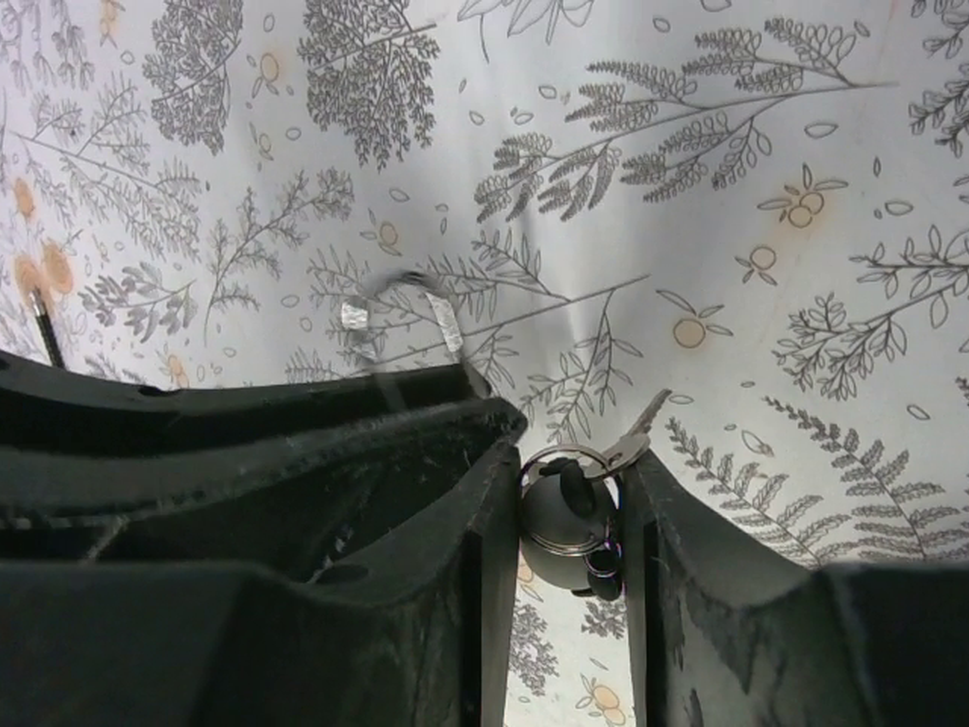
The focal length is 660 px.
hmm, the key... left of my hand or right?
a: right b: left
a
